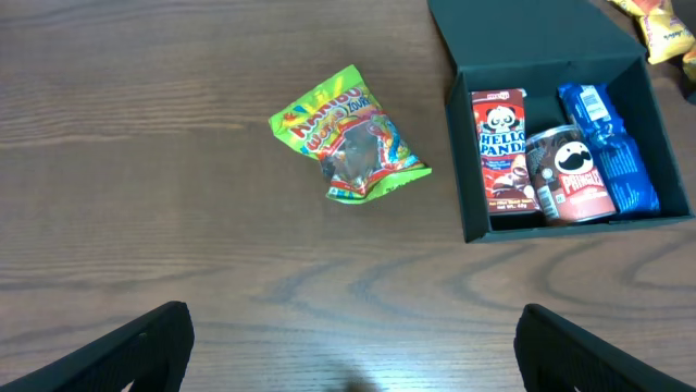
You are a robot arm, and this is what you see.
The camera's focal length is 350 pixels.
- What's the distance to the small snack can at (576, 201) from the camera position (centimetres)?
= 35.2
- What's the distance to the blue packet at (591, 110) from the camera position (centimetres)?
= 39.8
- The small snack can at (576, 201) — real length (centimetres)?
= 10.0
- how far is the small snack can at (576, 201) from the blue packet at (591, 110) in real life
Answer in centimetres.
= 12.2
